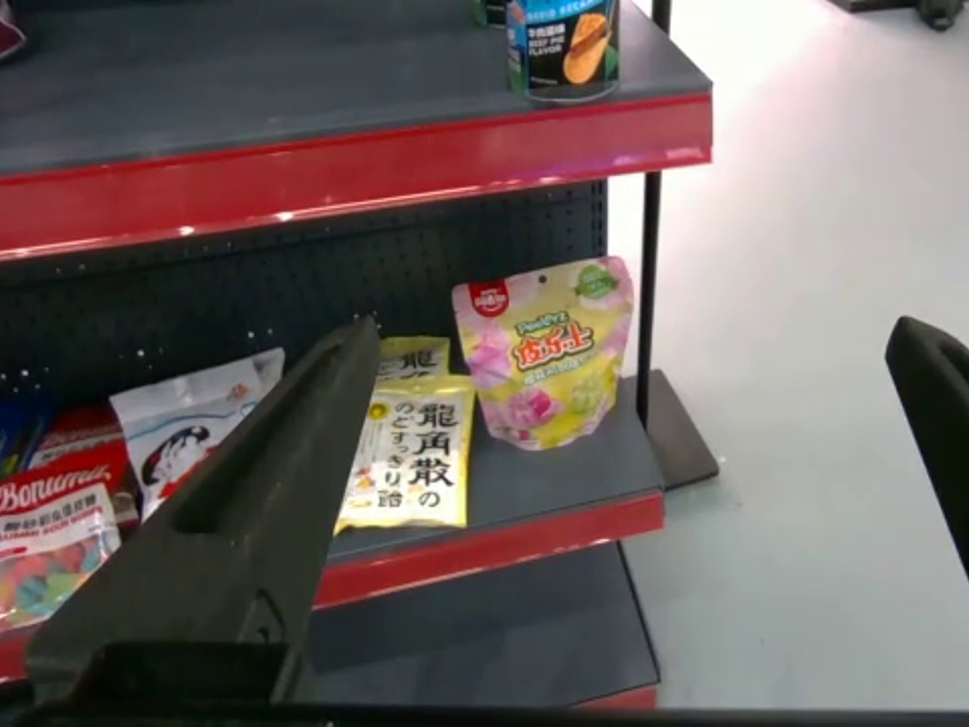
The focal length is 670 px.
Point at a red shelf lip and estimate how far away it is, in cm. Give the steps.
Location: (108, 204)
Endpoints: (318, 139), (327, 215)
Span in the image = √((327 − 318)² + (215 − 139)²) = 77 px
Actual span ≈ 3.9 cm
Distance = focal length × actual span / span in the image = 670 × 3.9 / 77 = 33.9 cm
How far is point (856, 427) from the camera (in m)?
1.476
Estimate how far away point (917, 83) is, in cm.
263.9
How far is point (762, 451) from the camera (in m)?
1.414
